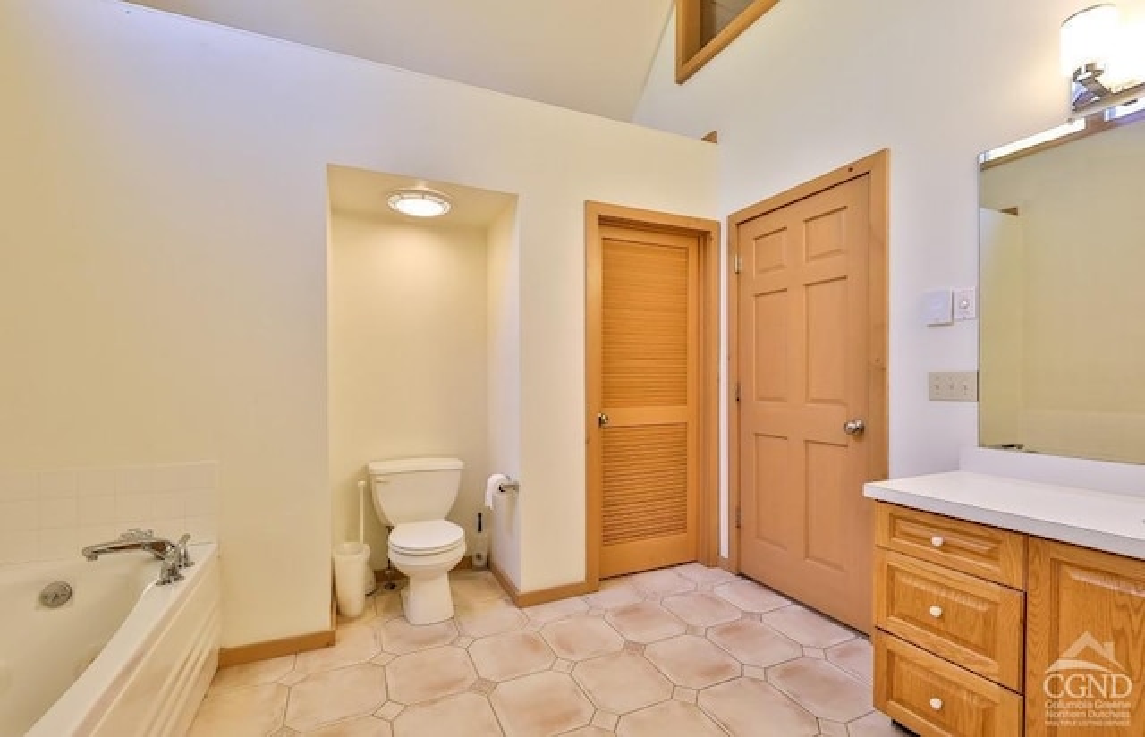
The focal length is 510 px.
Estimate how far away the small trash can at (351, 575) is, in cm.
235.7
